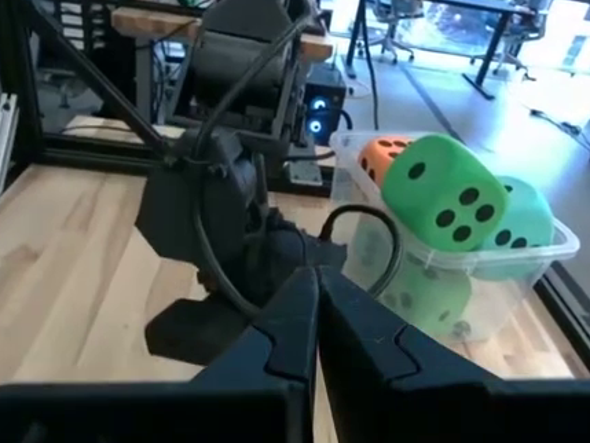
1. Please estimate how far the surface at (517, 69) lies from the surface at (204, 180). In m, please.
5.34
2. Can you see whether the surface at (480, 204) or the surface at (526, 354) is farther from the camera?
surface at (526, 354)
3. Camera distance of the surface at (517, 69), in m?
4.74
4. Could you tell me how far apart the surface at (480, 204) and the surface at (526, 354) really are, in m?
0.24
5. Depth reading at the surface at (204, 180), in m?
0.24
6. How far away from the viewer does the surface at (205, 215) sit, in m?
0.25
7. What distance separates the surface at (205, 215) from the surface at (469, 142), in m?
3.35
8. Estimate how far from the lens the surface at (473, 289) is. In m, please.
0.45
